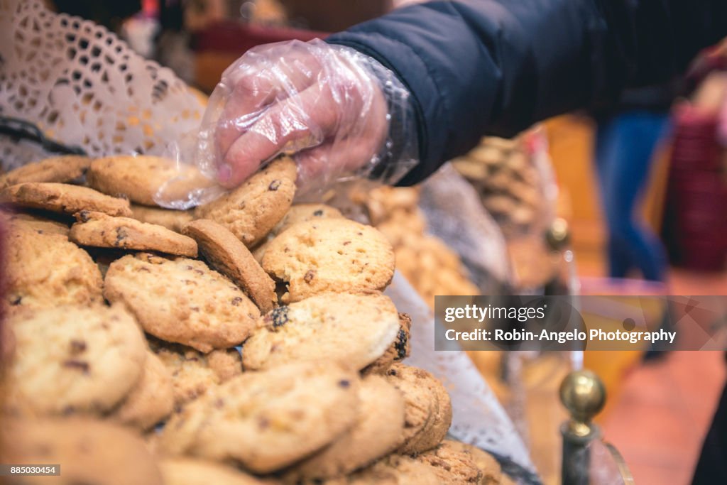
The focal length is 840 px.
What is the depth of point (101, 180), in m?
0.517
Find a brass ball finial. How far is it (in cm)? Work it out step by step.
Location: (582, 398)
Endpoints: (582, 370), (582, 434)
Apparent span = 434 - 370 = 64 px
Real span: about 3.9 cm
Distance = focal length * real span / apparent span = 840 * 3.9 / 64 = 51.2 cm
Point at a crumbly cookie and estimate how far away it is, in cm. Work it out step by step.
Location: (267, 417)
Endpoints: (159, 443), (357, 393)
Apparent span = sqrt((357 - 159)^2 + (443 - 393)^2) = 204 px
Real span: about 8.9 cm
Distance = focal length * real span / apparent span = 840 * 8.9 / 204 = 36.6 cm
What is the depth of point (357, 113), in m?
0.558
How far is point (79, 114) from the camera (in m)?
0.583
